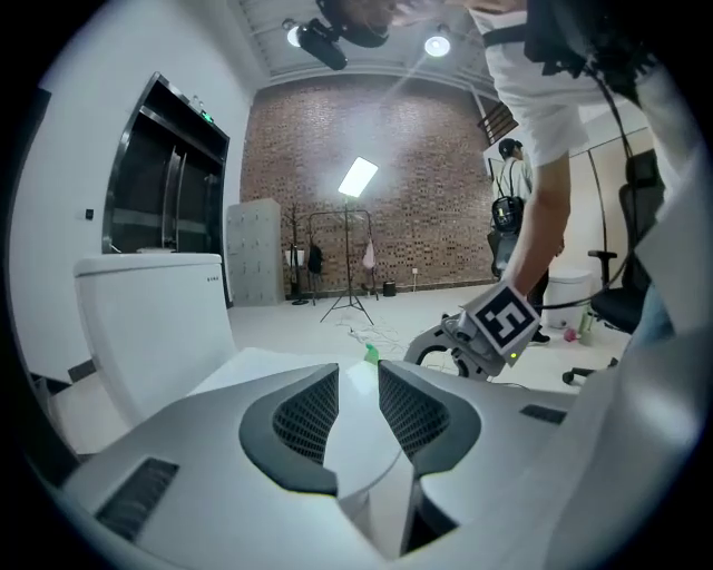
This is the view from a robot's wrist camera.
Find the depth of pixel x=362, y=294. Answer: approximately 3.01 m
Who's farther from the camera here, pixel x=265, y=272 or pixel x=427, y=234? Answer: pixel x=427, y=234
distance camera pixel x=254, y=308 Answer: approximately 2.47 m
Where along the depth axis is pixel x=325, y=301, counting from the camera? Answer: approximately 2.80 m
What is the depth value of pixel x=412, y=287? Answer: approximately 3.07 m
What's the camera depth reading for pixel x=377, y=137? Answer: approximately 2.73 m
